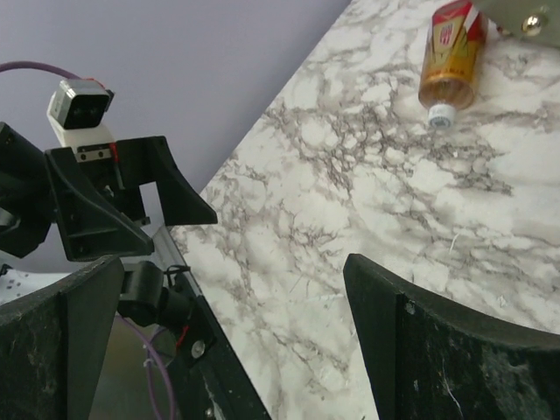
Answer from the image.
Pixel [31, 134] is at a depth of 0.68 metres.
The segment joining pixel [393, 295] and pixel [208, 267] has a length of 0.62 metres.
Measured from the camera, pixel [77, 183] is 0.31 metres away.
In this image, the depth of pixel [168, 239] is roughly 0.85 metres.
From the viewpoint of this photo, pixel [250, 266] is 0.63 metres away.
